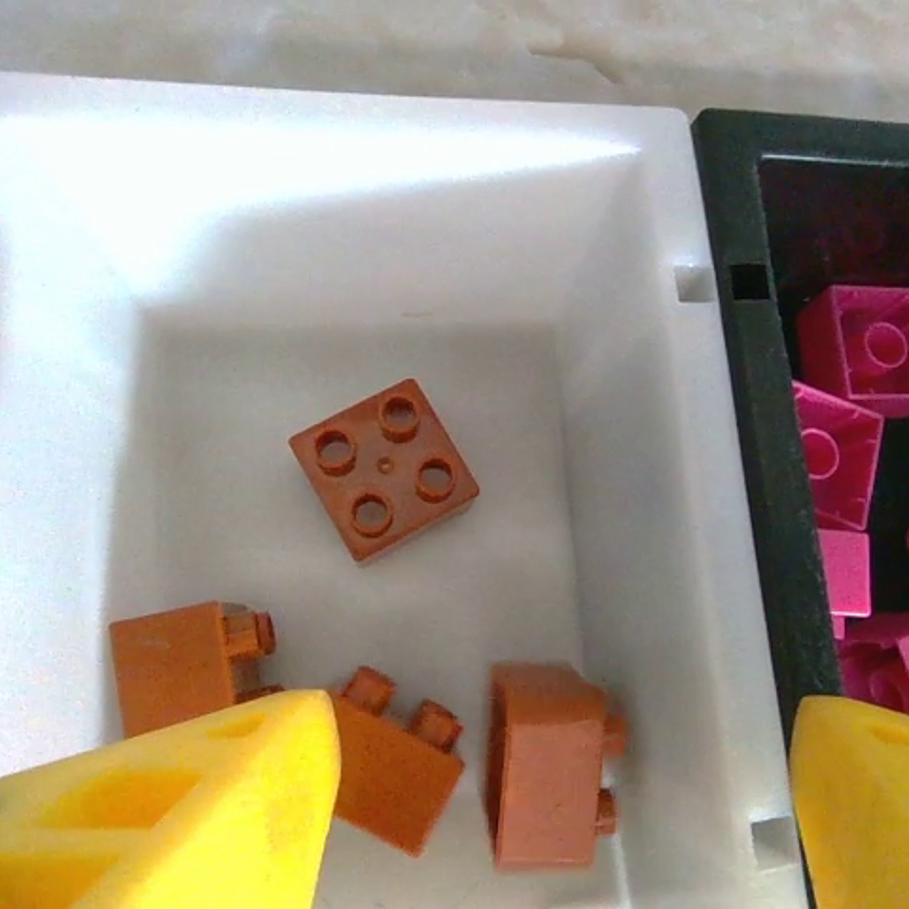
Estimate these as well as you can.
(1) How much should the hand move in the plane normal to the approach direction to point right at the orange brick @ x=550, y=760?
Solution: Move the gripper 0.3 cm left and 4.6 cm down.
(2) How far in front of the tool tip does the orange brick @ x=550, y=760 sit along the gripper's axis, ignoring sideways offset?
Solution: 3.7 cm from the fingertips.
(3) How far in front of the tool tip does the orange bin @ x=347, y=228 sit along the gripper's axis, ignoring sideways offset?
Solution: 8.1 cm from the fingertips.
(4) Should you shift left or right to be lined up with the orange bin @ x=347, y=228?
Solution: Left, judging by the image.
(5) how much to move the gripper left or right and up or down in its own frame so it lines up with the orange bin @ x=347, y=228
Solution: To line the gripper up with the orange bin @ x=347, y=228 in its own frame, it should move 4.3 cm left and 4.9 cm up.
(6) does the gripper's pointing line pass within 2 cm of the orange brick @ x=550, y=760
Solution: Nope.
